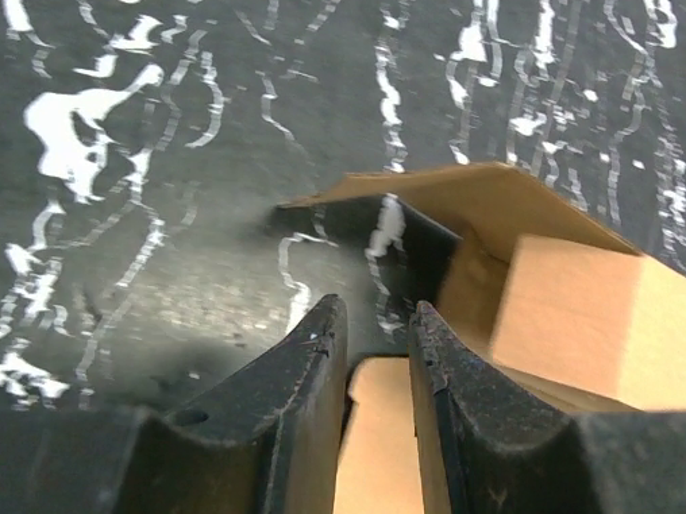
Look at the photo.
The depth of pixel x=476, y=296 is 253mm.
The depth of pixel x=563, y=174 is 296mm.
The depth of pixel x=369, y=390 is 227mm.
The depth of pixel x=219, y=363 is 215mm.
The depth of pixel x=216, y=105 is 230mm.
